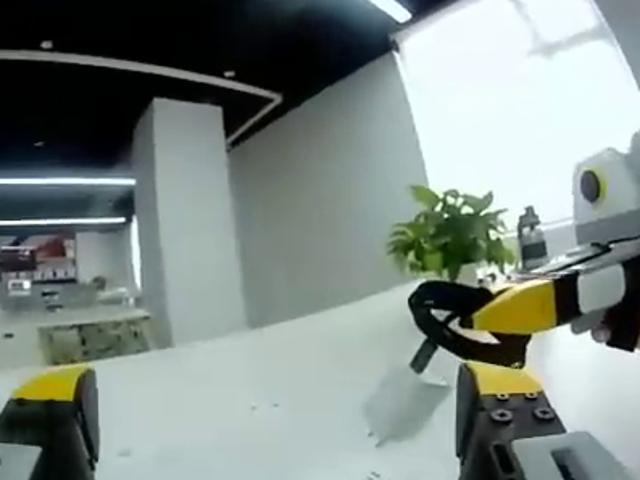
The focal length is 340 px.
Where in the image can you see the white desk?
(270,405)

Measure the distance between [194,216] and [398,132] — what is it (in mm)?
1811

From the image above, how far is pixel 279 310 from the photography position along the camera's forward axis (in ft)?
11.590

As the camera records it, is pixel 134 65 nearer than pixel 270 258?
Yes

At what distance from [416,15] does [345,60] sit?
836mm

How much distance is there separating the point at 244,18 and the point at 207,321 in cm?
245.0

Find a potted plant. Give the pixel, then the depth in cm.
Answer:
(445,240), 86.4 cm

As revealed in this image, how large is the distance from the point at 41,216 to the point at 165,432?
5019 millimetres

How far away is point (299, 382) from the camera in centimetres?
56.8

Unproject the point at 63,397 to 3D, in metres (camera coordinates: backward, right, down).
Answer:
(-0.069, -0.069, 0.047)

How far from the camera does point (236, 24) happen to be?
7.200 ft

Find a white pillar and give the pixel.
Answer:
(176, 219)

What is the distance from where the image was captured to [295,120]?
3272 millimetres

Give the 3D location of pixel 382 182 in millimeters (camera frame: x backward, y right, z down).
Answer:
(-2670, 506, -446)

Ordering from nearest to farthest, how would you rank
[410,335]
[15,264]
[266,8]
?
[410,335]
[266,8]
[15,264]

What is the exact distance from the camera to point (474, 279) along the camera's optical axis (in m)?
0.855

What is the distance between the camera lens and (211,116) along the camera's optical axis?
300.1 cm

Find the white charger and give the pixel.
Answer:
[407, 401]

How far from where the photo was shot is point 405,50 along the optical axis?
242.6 cm

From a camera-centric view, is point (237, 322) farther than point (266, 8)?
Yes

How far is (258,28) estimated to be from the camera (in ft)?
7.511
